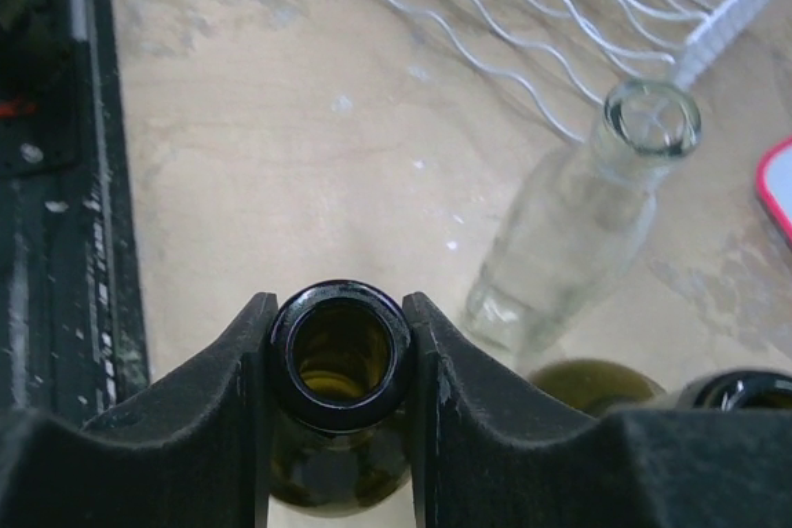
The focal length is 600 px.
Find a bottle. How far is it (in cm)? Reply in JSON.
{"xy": [339, 352], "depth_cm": 13.2}
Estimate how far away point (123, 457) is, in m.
0.046
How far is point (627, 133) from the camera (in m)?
0.179
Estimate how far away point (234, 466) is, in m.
0.088
